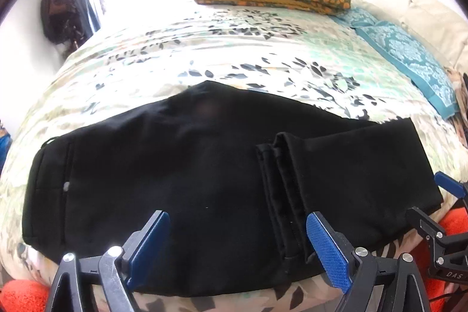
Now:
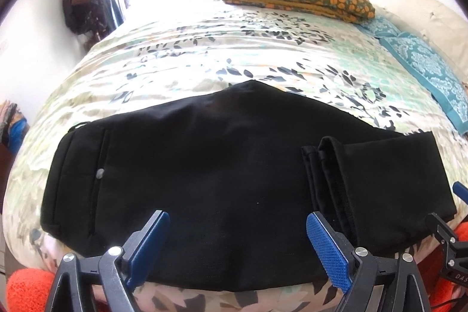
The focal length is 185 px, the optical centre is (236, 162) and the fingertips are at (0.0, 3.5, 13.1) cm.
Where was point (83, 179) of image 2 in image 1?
[53, 193]
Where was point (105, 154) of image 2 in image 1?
[70, 167]
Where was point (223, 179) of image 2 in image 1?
[174, 184]
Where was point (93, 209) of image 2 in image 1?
[63, 221]
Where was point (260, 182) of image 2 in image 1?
[211, 185]
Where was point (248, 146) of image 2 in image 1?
[199, 149]
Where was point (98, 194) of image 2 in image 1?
[66, 206]
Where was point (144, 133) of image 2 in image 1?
[102, 144]
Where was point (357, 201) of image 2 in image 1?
[319, 199]
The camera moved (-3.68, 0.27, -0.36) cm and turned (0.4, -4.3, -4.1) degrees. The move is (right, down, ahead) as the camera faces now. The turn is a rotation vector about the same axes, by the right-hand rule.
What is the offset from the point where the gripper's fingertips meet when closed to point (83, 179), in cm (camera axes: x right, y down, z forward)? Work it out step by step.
Same point in image 1: (53, 193)
Lens distortion: too large to triangulate
Depth ≈ 15.4 cm
Right of the camera ≈ -17.2 cm
Down from the camera ≈ 2.0 cm
From the fingertips = (right, down, depth) - fingertips = (-17.2, 2.0, 15.4) - (0.0, 3.5, 13.1) = (-17.2, -1.5, 2.3) cm
Between the fingers? no
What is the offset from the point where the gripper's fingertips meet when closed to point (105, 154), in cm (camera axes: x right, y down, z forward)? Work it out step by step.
Same point in image 1: (70, 167)
Lens distortion: too large to triangulate
Depth ≈ 17.0 cm
Right of the camera ≈ -14.9 cm
Down from the camera ≈ -0.9 cm
From the fingertips = (right, down, depth) - fingertips = (-14.9, -0.9, 17.0) - (0.0, 3.5, 13.1) = (-14.9, -4.4, 3.9) cm
Between the fingers? no
